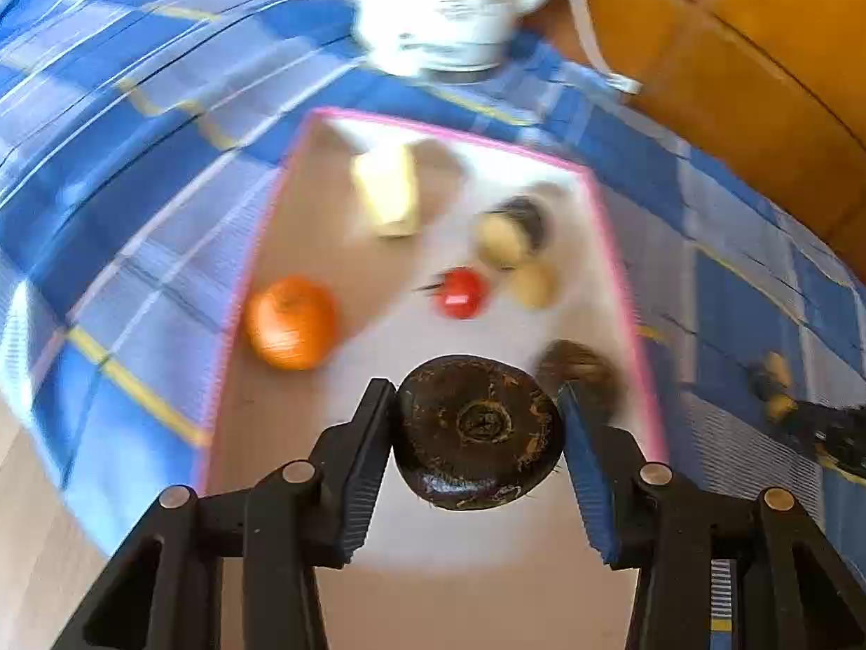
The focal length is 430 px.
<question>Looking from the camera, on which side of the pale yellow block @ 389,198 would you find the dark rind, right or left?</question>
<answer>right</answer>
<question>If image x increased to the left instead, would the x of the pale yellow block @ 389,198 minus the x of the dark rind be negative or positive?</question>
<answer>positive</answer>
